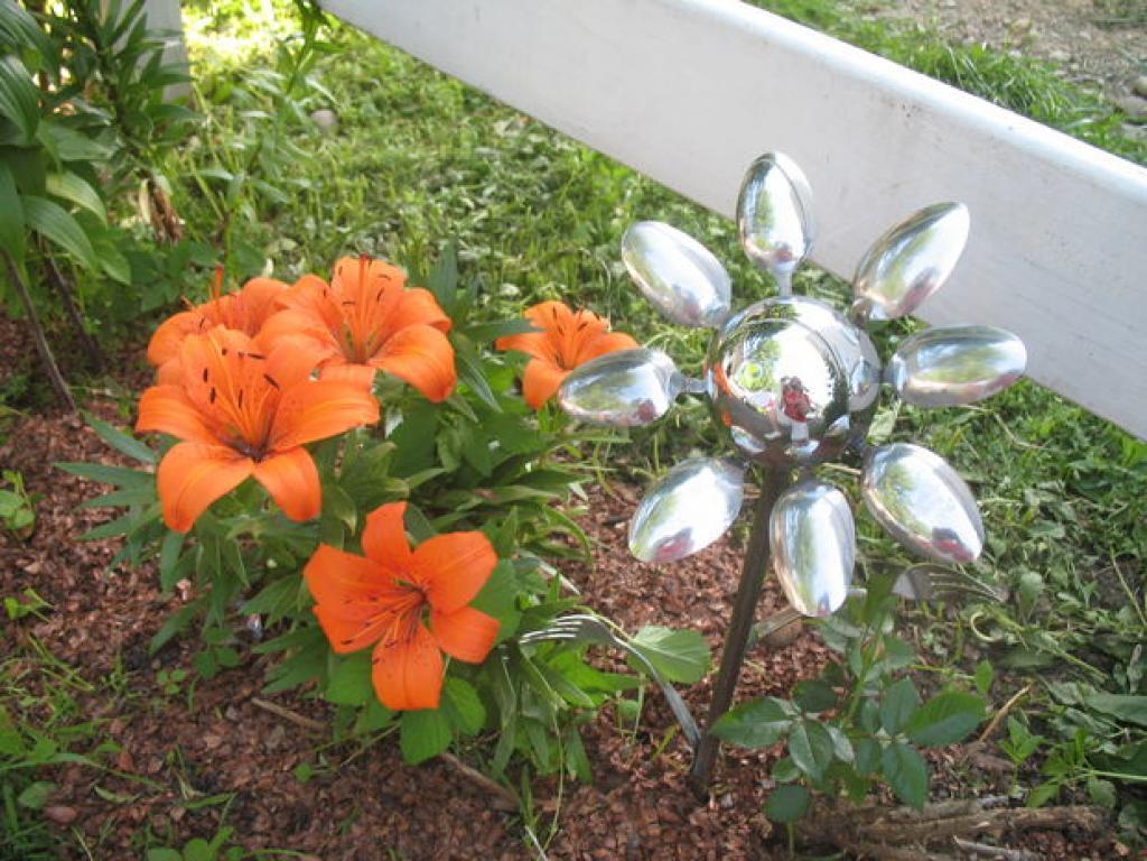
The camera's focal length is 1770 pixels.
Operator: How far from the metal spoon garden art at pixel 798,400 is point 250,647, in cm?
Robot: around 54.4 cm
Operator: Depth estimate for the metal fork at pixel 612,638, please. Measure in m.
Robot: around 1.112 m
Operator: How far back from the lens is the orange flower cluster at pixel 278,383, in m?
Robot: around 1.018 m
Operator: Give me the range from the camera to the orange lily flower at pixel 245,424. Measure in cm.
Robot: around 102.4 cm
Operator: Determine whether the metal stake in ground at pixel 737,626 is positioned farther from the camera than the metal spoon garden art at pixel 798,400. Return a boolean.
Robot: true
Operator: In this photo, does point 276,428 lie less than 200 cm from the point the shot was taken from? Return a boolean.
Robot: true
